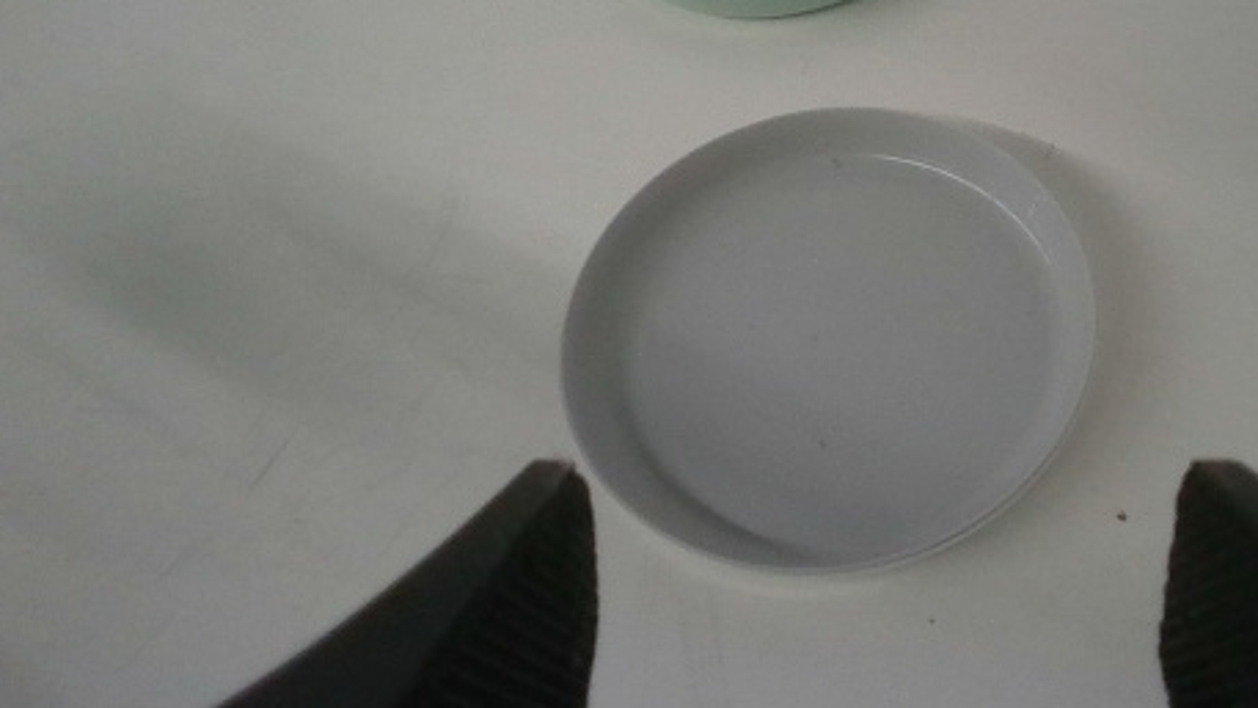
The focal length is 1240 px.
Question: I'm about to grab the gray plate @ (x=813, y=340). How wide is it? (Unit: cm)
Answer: Roughly 18.5 centimeters.

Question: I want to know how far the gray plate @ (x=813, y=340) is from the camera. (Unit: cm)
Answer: About 45.4 centimeters.

